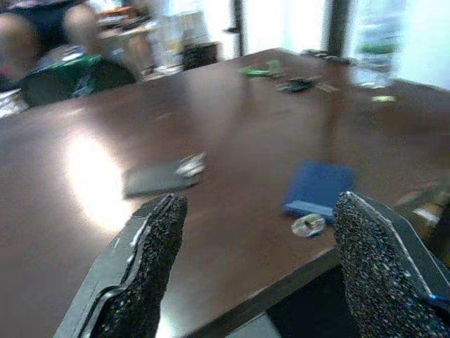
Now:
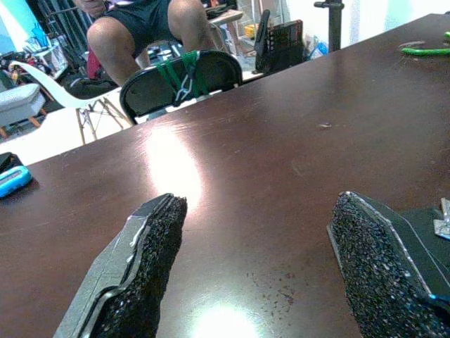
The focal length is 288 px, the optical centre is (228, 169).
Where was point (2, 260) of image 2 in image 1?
out of view
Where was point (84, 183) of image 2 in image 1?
out of view
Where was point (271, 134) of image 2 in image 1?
[131, 120]
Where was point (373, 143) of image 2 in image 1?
[193, 126]
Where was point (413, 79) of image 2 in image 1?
[241, 90]
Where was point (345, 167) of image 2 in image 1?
[168, 140]
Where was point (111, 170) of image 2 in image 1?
out of view
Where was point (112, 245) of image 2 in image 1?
on the gripper
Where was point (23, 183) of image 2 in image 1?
out of view
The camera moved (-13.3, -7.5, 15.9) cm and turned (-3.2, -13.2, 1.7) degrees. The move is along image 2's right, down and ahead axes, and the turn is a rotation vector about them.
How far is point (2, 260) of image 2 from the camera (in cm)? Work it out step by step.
Match in image 1: out of view, so can't triangulate
Estimated depth ≈ 36.7 cm
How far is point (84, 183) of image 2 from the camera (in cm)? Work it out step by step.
Match in image 1: out of view, so can't triangulate
Estimated depth ≈ 47.5 cm
